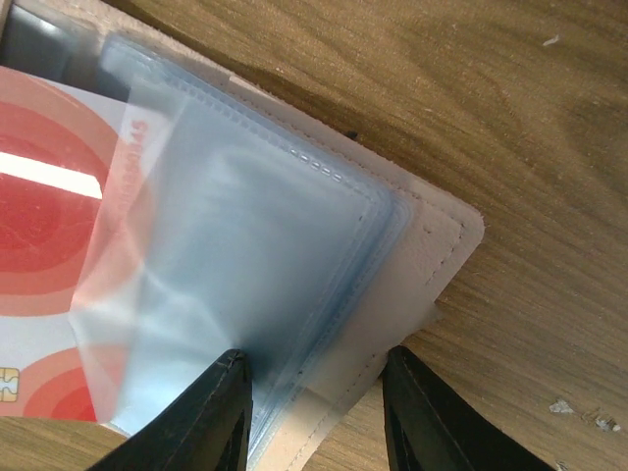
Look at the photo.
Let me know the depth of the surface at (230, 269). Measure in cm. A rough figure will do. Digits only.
8
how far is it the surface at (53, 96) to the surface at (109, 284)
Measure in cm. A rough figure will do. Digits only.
4
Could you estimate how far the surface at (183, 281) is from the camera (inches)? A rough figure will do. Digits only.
3
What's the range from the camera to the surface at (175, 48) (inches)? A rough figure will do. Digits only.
3
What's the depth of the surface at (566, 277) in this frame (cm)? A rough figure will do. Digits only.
9
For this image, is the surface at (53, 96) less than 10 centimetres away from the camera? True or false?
true
